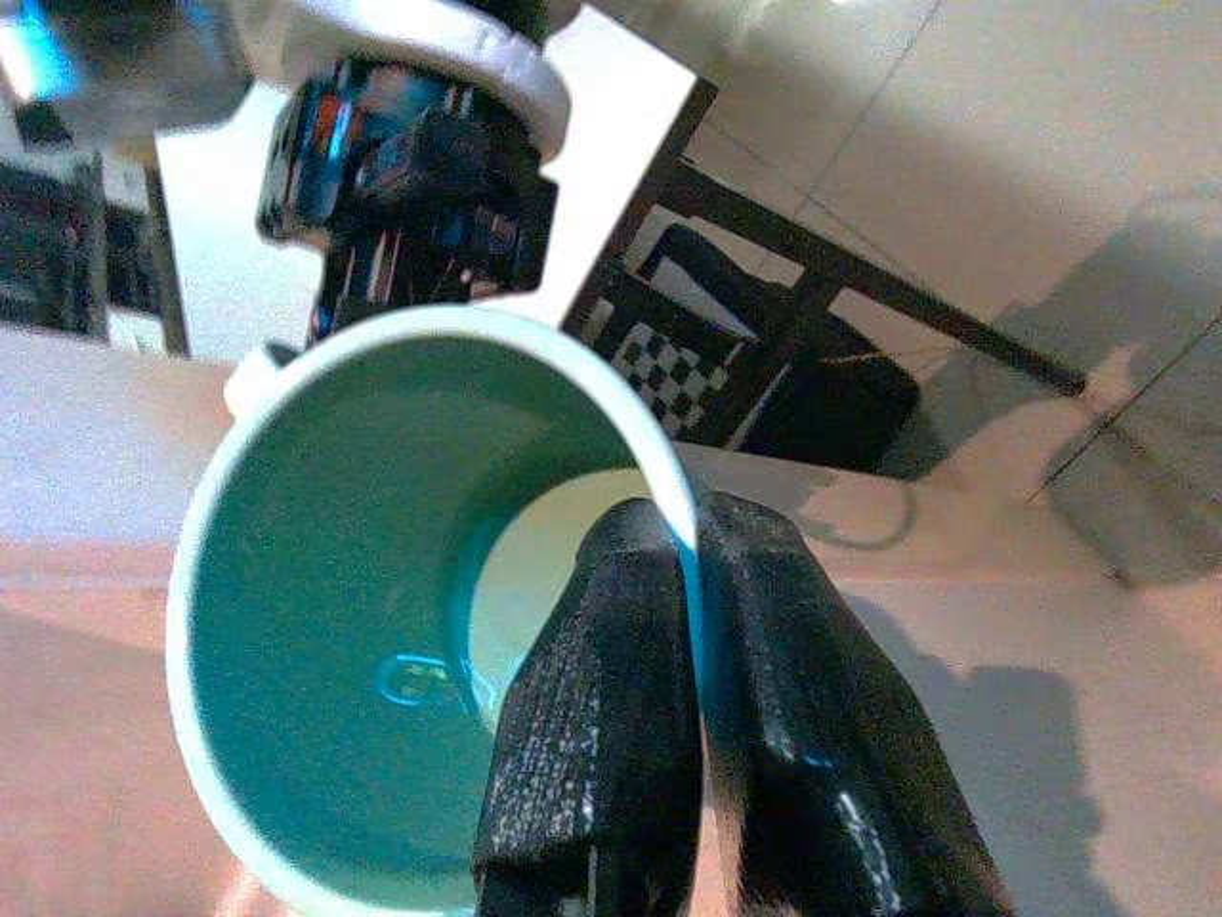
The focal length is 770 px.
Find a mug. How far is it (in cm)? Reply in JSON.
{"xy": [358, 602], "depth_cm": 14.0}
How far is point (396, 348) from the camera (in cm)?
10.2
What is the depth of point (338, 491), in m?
0.129
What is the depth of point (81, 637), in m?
0.237
